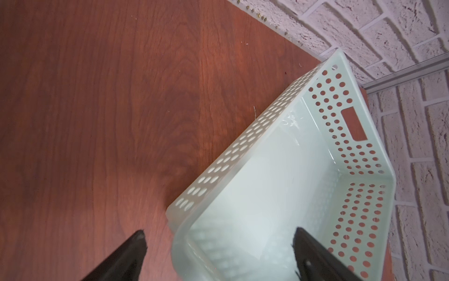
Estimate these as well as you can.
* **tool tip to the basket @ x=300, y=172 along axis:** 16.2 centimeters.
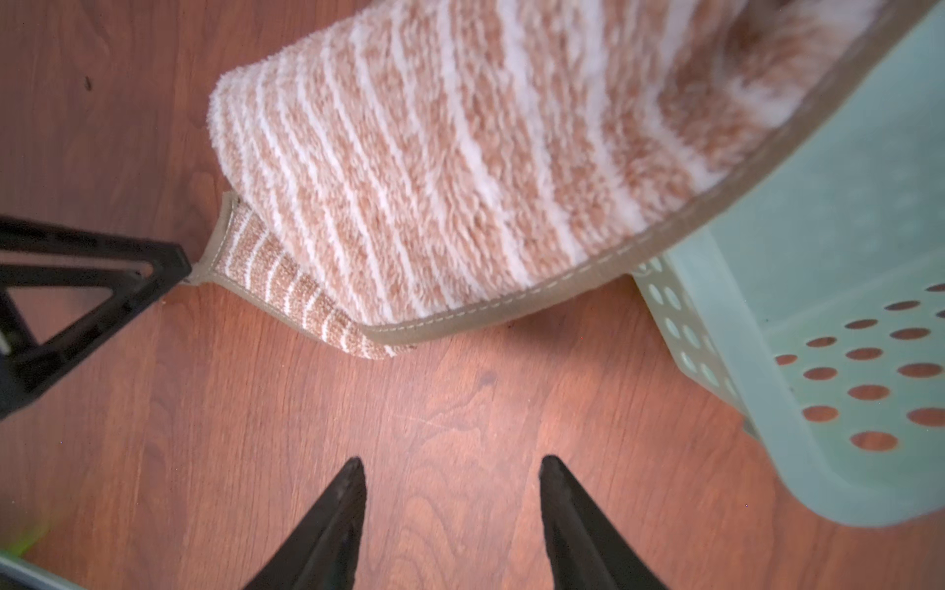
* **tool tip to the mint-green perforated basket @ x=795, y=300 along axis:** 7.3 centimeters.
